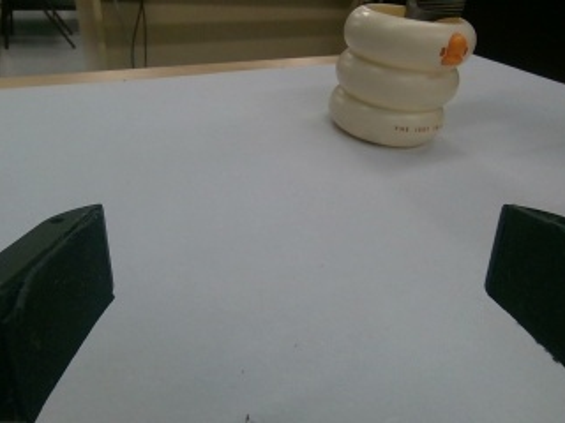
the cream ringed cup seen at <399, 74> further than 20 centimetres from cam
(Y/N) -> Y
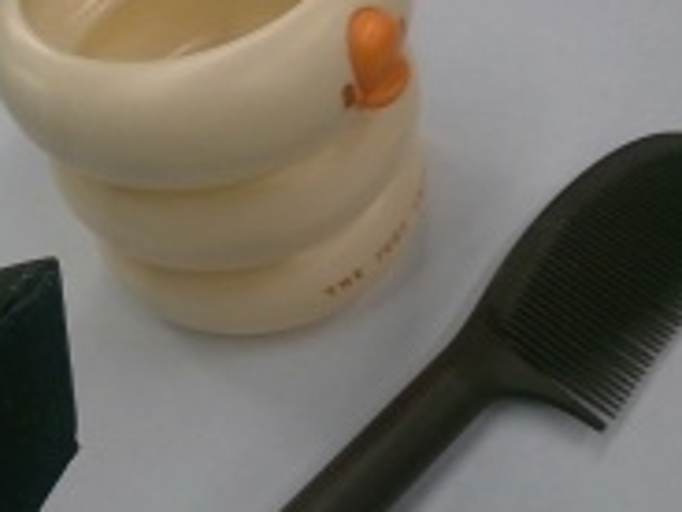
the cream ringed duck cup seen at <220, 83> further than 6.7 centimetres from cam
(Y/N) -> Y
